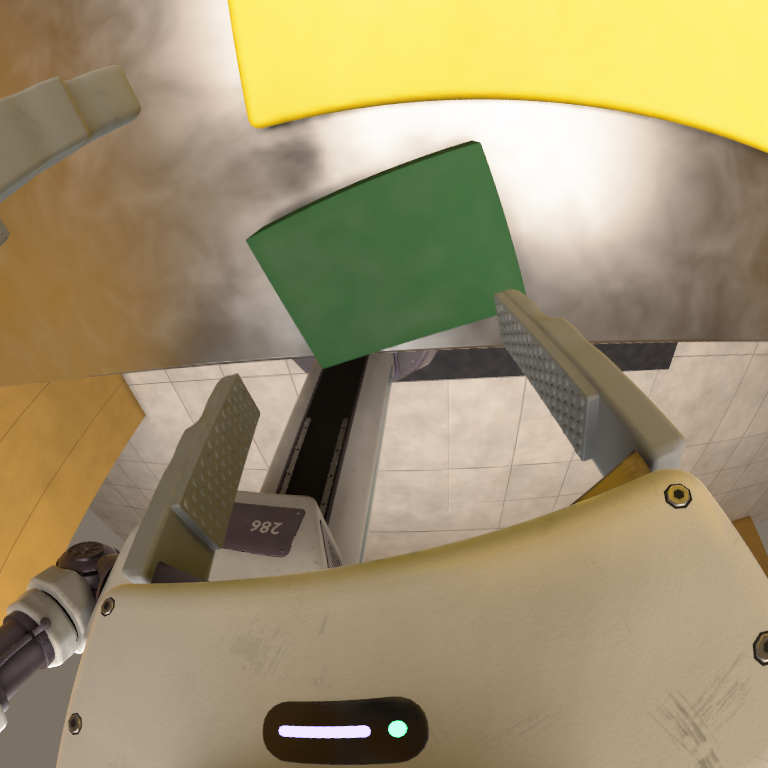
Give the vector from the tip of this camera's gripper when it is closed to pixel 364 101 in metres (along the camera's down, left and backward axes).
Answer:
(-0.137, 0.004, -0.012)

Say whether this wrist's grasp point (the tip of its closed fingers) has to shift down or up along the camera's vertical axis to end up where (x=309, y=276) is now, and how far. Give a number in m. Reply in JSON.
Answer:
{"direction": "up", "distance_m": 0.052}

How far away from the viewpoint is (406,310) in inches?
8.66

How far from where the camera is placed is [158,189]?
20.1 cm

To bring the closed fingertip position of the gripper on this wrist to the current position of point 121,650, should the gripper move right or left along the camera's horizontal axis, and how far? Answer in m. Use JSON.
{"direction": "left", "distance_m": 0.037}

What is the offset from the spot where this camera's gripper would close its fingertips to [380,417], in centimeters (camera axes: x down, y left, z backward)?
(8.1, 0.1, -64.5)

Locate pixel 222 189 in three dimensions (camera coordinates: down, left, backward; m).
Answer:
(-0.124, 0.103, -0.203)

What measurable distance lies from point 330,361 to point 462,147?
15.5 centimetres

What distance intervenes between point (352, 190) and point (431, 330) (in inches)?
3.77

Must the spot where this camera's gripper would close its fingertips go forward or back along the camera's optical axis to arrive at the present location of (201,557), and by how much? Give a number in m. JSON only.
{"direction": "back", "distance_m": 0.054}

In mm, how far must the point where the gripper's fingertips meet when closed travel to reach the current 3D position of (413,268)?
82

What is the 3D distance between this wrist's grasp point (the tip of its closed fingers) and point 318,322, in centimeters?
9.5

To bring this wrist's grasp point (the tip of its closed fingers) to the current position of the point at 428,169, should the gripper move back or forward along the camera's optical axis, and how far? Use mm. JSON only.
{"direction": "forward", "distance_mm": 21}

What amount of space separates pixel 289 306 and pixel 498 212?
0.440 ft

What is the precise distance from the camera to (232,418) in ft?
0.430

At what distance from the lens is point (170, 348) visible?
0.286 meters

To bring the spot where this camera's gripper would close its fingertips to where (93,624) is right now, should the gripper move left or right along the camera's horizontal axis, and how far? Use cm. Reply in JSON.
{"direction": "left", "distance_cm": 4.8}

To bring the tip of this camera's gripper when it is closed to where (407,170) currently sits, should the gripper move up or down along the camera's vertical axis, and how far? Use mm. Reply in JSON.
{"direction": "up", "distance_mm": 97}

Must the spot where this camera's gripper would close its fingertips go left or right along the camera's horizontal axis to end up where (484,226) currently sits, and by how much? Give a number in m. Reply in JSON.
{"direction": "right", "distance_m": 0.060}

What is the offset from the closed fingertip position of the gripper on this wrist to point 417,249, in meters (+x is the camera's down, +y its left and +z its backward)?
(-0.063, -0.024, -0.050)
